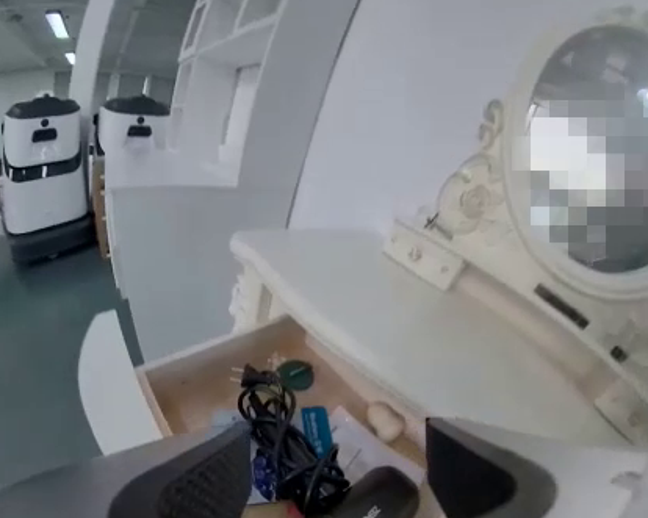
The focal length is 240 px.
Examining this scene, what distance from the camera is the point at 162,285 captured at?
699mm

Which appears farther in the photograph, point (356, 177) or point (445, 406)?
point (356, 177)

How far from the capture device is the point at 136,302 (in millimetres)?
657

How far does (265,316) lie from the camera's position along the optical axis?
0.43 meters

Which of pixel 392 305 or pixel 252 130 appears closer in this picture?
pixel 392 305

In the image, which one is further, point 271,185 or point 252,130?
point 271,185

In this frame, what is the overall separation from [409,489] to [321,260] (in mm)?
344

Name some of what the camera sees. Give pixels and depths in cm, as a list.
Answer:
- open drawer (182, 379): 23.0 cm

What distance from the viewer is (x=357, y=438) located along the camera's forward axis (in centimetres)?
25.5

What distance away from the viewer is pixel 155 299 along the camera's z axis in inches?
27.59

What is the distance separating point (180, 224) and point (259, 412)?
0.62 meters

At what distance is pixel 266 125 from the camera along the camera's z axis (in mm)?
708

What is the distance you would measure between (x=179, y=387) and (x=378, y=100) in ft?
2.69

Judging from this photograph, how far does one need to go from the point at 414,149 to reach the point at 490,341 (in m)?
0.51

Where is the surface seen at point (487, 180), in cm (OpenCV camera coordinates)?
(35.4, -18.6, 46.1)

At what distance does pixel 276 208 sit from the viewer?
899 mm

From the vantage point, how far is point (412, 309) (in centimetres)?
35.0

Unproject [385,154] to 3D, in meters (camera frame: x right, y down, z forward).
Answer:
(0.172, -0.304, 0.657)
